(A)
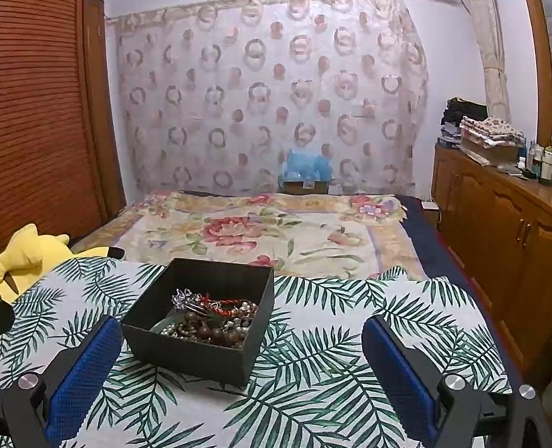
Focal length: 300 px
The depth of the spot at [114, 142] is 2.1 meters.
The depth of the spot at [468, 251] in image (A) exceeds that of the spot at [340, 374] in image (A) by 1.3 meters.
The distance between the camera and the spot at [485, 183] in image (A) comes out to 1.3 meters.
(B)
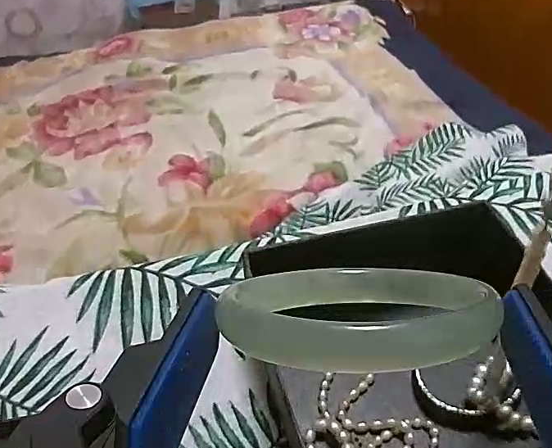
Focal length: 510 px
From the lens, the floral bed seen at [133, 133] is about 0.9 meters away.
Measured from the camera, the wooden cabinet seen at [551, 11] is 1.3 meters away.
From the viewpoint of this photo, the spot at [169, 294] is 0.3 meters away.
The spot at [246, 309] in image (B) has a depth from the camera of 0.1 meters.
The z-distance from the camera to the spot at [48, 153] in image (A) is 0.9 meters.
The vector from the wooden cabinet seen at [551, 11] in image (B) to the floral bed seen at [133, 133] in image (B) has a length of 1.2 meters.
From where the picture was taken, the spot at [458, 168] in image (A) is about 1.6 meters away.
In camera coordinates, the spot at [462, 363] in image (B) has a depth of 0.2 meters.
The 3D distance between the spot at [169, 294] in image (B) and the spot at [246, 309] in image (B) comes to 0.2 meters.
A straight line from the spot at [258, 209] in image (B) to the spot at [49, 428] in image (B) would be 0.7 meters long.
